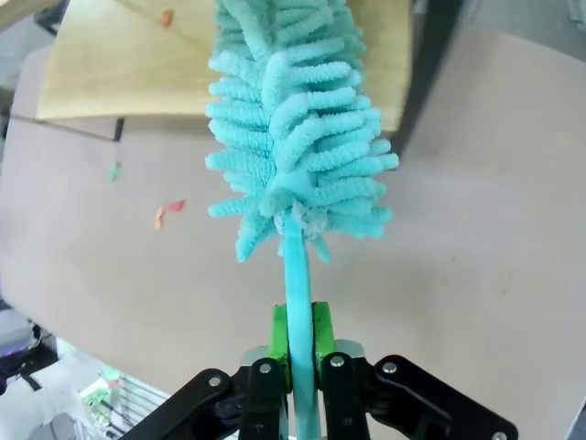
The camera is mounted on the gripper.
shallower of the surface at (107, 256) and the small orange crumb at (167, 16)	small orange crumb at (167, 16)
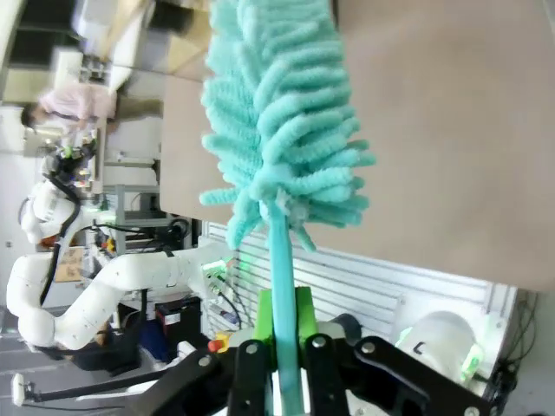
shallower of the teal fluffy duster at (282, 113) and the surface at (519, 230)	teal fluffy duster at (282, 113)
